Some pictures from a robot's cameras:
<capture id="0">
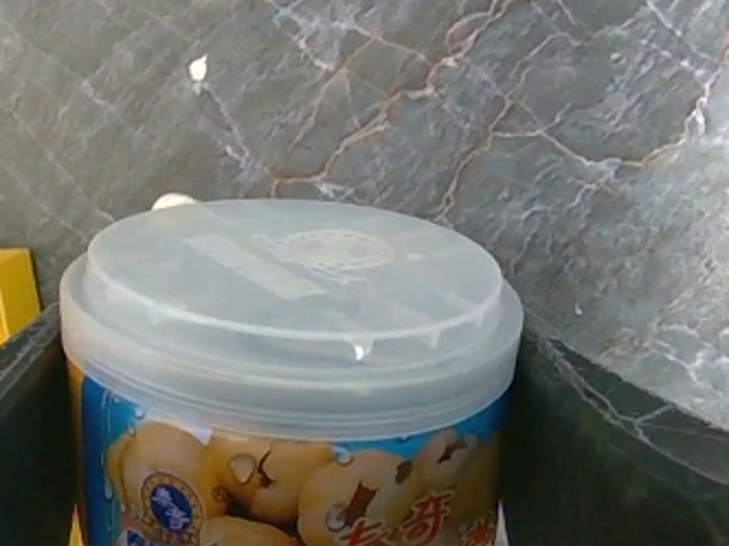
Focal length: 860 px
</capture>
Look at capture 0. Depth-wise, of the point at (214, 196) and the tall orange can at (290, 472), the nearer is the tall orange can at (290, 472).
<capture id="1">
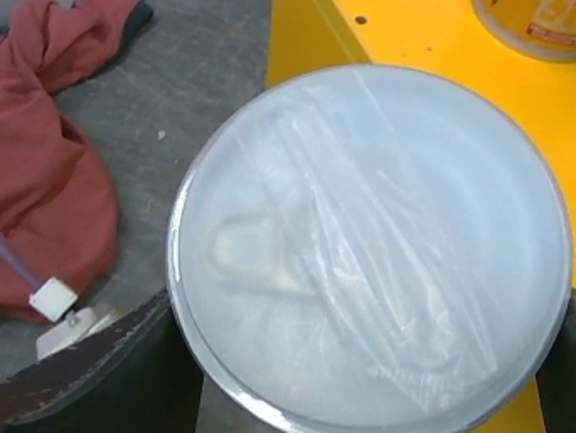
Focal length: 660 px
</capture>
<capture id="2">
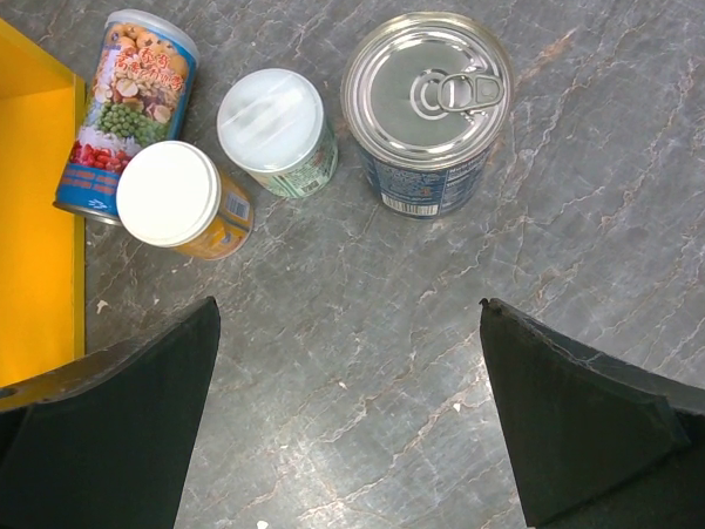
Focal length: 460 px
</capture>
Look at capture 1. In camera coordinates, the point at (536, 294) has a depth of 4.4 in.
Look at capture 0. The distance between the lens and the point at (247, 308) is 4.2 in.
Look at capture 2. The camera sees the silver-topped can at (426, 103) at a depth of 9.0 in.
